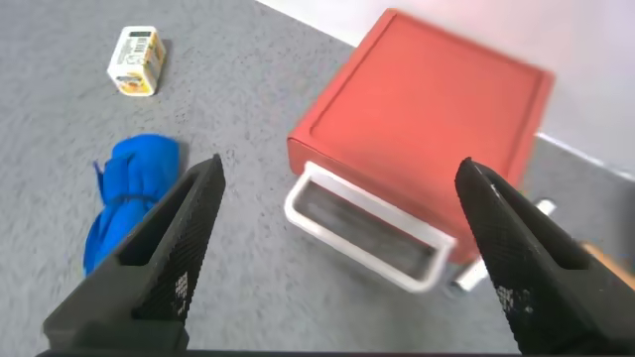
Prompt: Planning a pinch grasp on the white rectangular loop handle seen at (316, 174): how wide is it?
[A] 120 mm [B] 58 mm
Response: B

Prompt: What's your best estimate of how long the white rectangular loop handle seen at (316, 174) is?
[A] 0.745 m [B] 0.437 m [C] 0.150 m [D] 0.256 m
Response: C

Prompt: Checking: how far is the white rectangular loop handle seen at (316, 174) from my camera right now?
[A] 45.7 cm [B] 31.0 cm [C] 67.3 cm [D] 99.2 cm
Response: B

